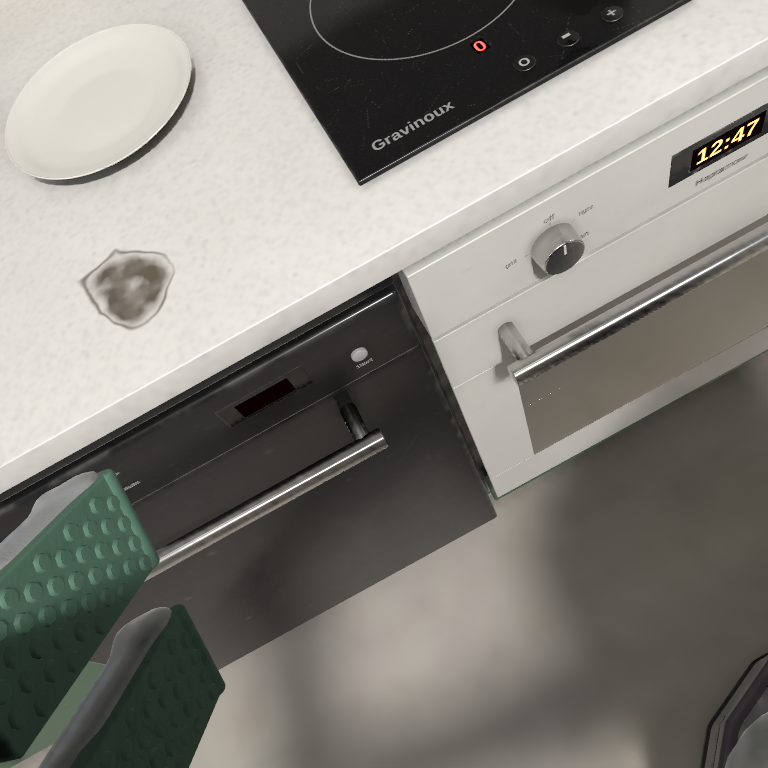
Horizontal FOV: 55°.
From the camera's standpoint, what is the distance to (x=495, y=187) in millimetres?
550

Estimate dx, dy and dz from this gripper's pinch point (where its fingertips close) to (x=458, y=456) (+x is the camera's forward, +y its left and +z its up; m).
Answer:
(0.854, -0.087, -0.077)

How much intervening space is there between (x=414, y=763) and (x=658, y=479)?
2.128ft

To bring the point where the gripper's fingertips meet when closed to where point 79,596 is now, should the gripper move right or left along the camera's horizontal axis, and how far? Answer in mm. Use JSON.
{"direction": "left", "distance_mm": 60}

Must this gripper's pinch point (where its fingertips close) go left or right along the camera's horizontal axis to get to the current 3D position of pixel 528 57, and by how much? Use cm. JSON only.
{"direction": "right", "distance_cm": 10.3}

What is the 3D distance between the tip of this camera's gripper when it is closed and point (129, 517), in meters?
0.059

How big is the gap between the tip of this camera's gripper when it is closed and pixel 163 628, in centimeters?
5.9

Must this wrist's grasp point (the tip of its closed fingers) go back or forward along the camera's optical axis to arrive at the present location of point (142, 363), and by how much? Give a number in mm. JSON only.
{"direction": "forward", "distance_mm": 438}

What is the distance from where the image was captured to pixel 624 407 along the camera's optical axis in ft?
3.329

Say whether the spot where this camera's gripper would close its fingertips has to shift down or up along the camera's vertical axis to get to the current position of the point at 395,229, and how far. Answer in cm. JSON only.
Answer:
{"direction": "up", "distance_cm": 13.8}

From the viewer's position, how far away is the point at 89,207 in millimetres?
661

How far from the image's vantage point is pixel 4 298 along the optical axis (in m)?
0.637

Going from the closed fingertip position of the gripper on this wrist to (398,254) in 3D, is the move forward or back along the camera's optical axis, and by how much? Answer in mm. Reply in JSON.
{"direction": "forward", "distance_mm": 432}

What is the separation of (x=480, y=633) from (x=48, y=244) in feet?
3.172

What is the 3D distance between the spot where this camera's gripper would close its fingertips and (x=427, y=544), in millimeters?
1114

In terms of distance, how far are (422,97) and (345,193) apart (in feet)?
0.347

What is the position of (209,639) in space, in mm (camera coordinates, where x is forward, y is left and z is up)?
(1126, 269, -394)

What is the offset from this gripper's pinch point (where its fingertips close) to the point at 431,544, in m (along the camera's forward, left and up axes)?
(1.094, -0.066, -0.248)

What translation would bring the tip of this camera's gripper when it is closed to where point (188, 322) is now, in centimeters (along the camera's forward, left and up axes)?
(44.4, 16.6, 6.8)

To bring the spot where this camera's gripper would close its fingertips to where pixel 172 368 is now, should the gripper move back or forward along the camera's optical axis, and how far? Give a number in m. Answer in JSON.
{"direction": "forward", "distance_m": 0.428}
